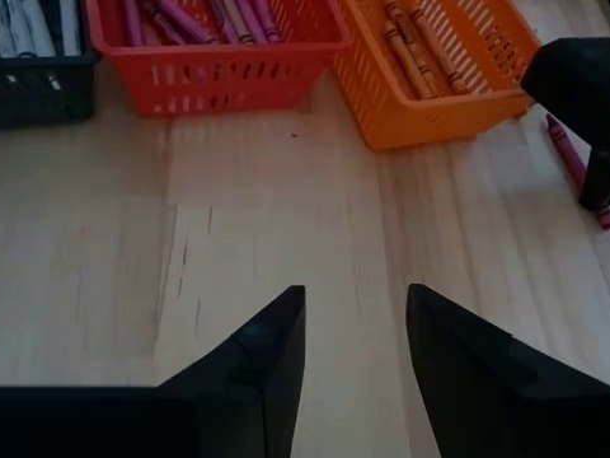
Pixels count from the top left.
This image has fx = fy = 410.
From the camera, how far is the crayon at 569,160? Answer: It's about 277 mm away.
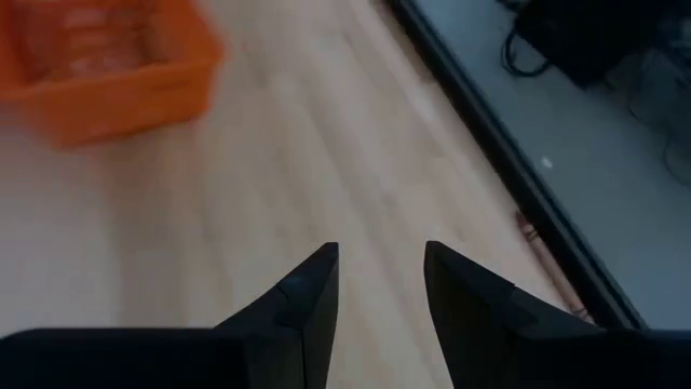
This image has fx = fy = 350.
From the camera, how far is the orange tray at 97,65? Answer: It's about 232 mm away.
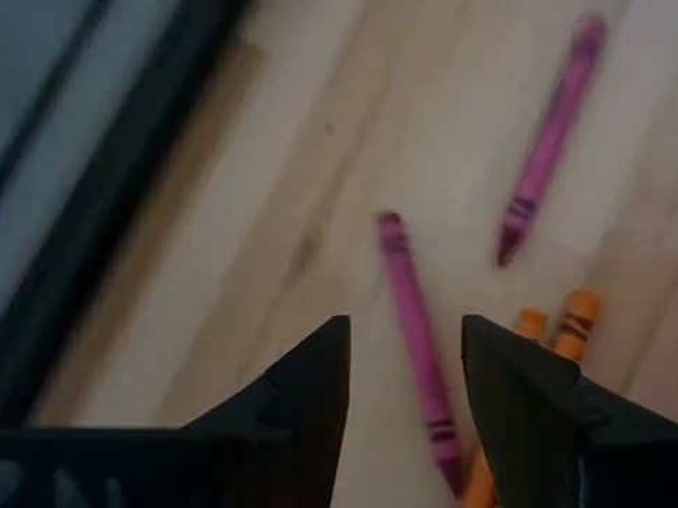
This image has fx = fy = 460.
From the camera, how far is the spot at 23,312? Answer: It's about 162 mm away.
